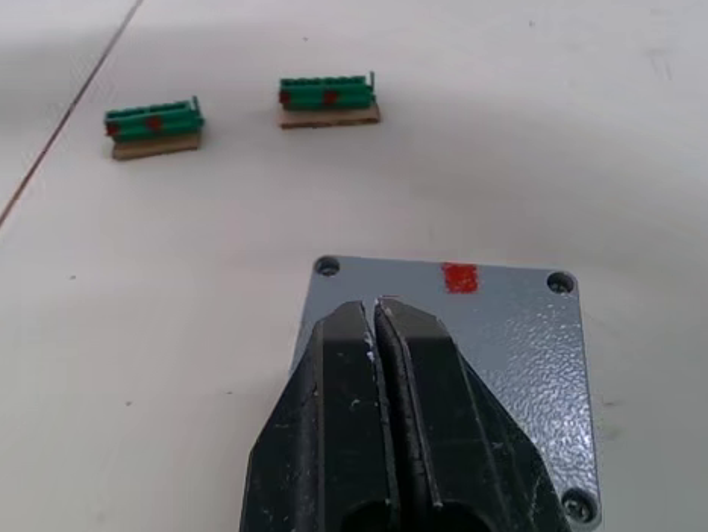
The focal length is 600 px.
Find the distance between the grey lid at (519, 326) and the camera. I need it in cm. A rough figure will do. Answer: 16
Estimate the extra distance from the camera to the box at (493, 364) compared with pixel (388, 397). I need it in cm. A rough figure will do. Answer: 8
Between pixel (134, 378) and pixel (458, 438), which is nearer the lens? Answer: pixel (458, 438)
